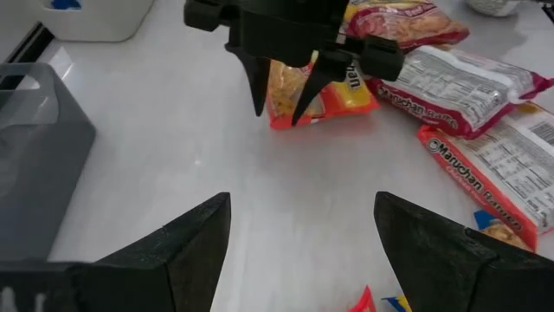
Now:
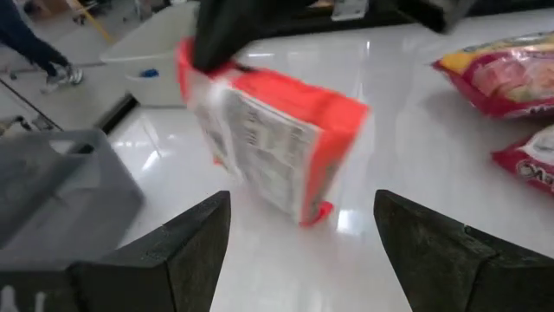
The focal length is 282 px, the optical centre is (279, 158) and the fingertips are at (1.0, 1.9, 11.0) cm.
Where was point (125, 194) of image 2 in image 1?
[77, 127]
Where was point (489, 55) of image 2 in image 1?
[367, 9]
